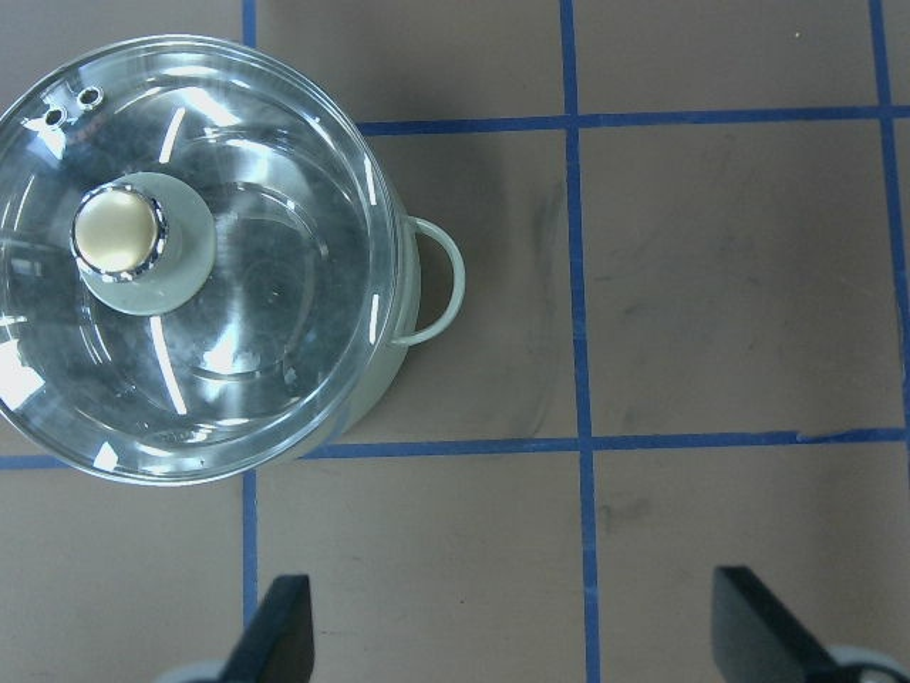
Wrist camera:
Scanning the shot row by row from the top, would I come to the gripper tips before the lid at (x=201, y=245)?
No.

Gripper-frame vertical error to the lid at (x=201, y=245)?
9.0 cm up.

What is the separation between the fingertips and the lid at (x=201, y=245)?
Approximately 23.2 cm.

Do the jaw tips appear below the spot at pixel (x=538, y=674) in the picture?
No.

